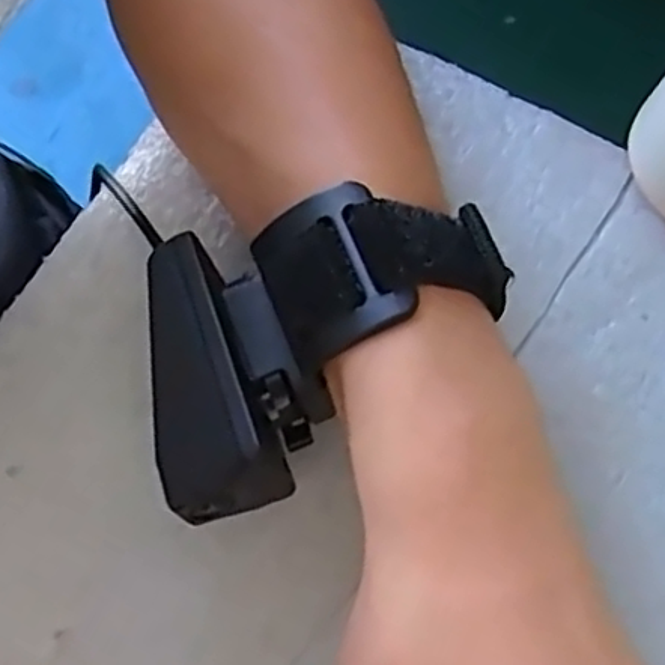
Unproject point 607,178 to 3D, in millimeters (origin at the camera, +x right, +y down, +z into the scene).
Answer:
(85, -48, 264)

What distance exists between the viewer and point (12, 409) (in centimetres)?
25.7

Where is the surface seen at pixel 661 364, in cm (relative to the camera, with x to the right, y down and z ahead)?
(9.5, 0.9, 24.8)

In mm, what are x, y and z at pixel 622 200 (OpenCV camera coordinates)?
(89, -41, 261)

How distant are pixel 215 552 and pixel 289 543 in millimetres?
20

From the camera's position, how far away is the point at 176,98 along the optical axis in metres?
0.245

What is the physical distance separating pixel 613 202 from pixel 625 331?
0.041m

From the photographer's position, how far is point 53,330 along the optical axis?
263mm

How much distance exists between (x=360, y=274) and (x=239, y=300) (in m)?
0.043

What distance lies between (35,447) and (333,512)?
85 mm

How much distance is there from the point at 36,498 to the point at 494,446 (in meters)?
0.134

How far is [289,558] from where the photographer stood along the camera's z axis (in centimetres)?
24.0

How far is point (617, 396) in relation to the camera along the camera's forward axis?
0.246 m

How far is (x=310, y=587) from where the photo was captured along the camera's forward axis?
0.779ft

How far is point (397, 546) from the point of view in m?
0.174

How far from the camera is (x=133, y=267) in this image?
26.6cm

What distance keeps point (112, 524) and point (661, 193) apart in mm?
185

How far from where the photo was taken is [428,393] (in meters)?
0.180
